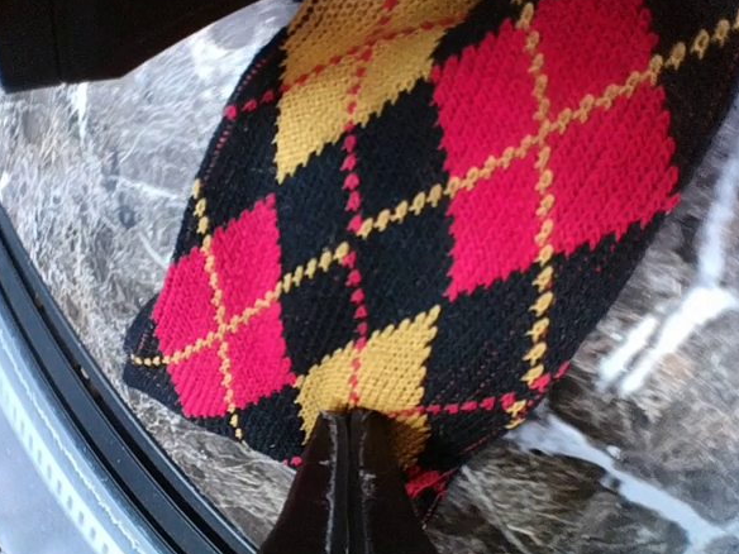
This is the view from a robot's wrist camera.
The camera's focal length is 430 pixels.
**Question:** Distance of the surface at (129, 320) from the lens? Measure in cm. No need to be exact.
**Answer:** 13 cm

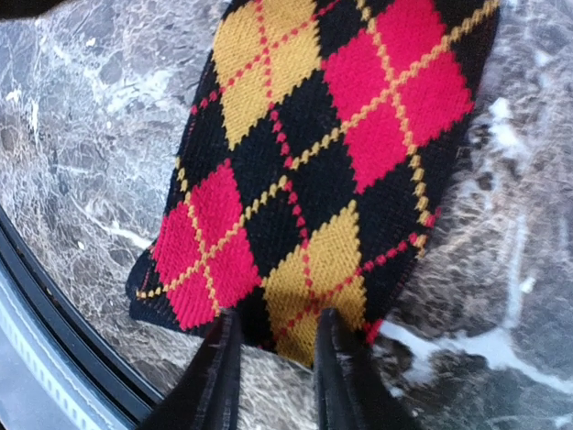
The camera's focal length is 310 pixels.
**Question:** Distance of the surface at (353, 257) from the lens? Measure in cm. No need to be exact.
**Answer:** 8 cm

